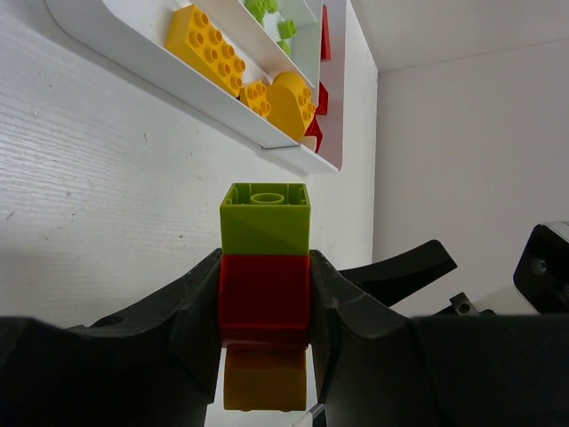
<question>If a photographer sorted just the yellow brick seen at (194, 40) and the lime green brick seen at (265, 217) into near and far layers, would the yellow brick seen at (194, 40) go in the foreground or the background? Format: JSON</question>
<answer>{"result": "the background"}</answer>
<question>Which side of the tiny green lego seen at (287, 28), right or left as the camera sees it, would you poke so that it slides farther from the yellow brick seen at (194, 40)? Format: JSON</question>
<answer>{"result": "left"}</answer>
<question>To move the yellow brick seen at (194, 40) farther from the frame's centre, would a left or right pan of the camera help? Format: JSON</question>
<answer>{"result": "right"}</answer>
<question>Of the statements the tiny green lego seen at (287, 28) is nearer or the lime green brick seen at (265, 217) is nearer, regarding closeness to the lens, which one holds? Format: JSON</question>
<answer>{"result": "the lime green brick is nearer"}</answer>
